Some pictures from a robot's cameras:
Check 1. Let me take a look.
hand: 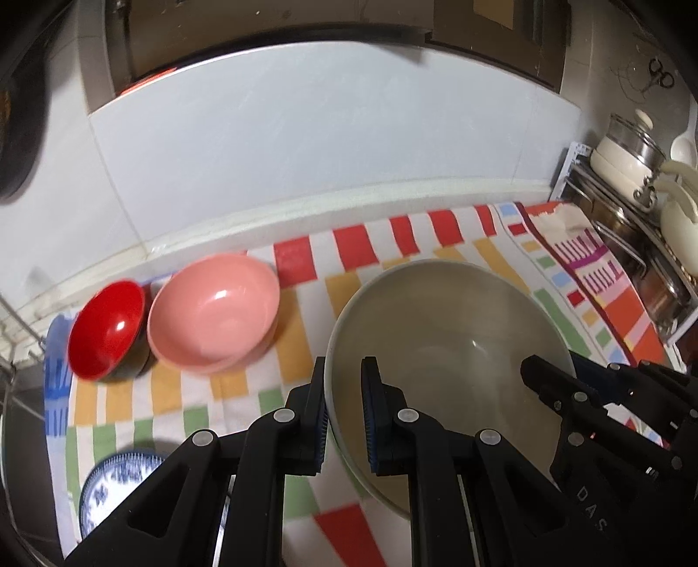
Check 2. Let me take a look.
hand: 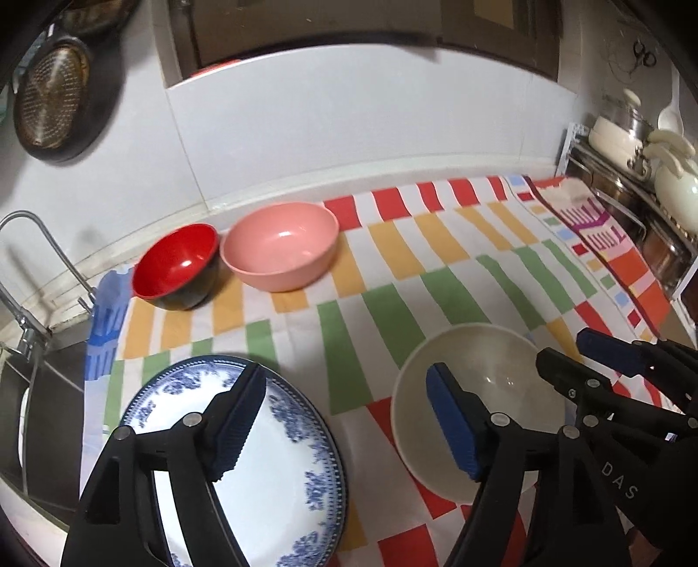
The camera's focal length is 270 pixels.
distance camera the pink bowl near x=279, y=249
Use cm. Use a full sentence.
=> The camera sees the pink bowl near x=279, y=249 at a depth of 30.7cm.
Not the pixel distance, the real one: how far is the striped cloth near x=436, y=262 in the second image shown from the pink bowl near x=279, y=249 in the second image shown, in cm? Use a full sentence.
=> Measured in 3D, the distance from the striped cloth near x=436, y=262 in the second image shown to the pink bowl near x=279, y=249 in the second image shown is 18.3cm.
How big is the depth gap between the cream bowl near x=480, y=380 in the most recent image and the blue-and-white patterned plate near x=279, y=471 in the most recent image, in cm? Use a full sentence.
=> The range offset of the cream bowl near x=480, y=380 in the most recent image beyond the blue-and-white patterned plate near x=279, y=471 in the most recent image is 2.6cm.
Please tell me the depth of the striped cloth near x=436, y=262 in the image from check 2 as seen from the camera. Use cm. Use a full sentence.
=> The distance between the lens and the striped cloth near x=436, y=262 in the image from check 2 is 29.3cm.
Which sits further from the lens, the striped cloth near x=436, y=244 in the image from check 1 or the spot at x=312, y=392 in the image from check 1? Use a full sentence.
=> Of the pair the spot at x=312, y=392 in the image from check 1 and the striped cloth near x=436, y=244 in the image from check 1, the one farther out is the striped cloth near x=436, y=244 in the image from check 1.
